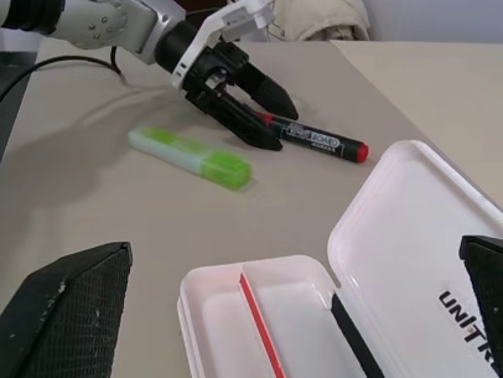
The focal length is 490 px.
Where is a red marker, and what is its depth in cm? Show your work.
Location: (333, 144)
Opposite edges: (266, 123), (366, 155)
Apparent size = sqrt((366 - 266)^2 + (155 - 123)^2) = 105 px
True size: about 9.2 cm
Distance from the camera = focal length * true size / apparent size = 490 * 9.2 / 105 = 42.9 cm
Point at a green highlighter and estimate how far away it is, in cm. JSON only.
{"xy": [221, 167], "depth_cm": 37.6}
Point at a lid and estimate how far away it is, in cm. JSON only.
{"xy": [408, 298], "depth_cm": 22.1}
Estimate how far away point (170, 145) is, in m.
0.39
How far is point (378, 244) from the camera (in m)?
0.24
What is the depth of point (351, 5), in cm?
114.5
